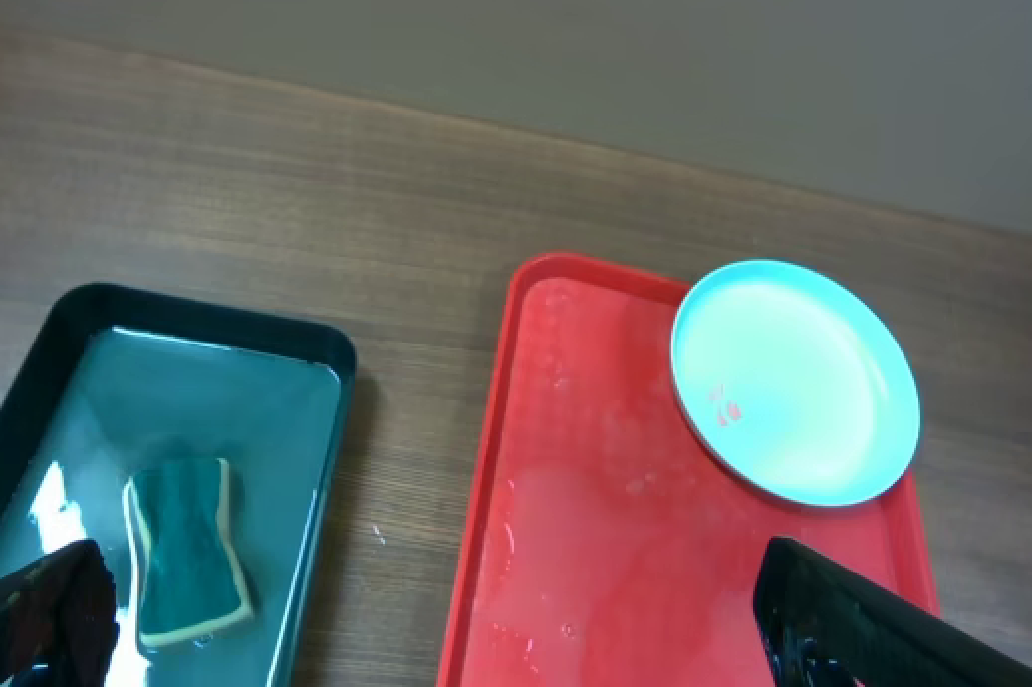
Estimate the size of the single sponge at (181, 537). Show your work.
Physical size ≈ 9.4 cm
Endpoints: (169, 460), (198, 639)
Size in the image = √((198 - 169)² + (639 - 460)²) = 181 px
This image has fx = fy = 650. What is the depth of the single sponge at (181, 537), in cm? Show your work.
Distance = focal length × physical size / size in the image = 650 × 9.4 / 181 = 33.8 cm
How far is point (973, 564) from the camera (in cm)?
43.2
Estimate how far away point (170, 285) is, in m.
0.449
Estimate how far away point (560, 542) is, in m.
0.396
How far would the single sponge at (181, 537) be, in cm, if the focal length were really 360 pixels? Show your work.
Distance = focal length × physical size / size in the image = 360 × 9.4 / 181 = 18.7 cm
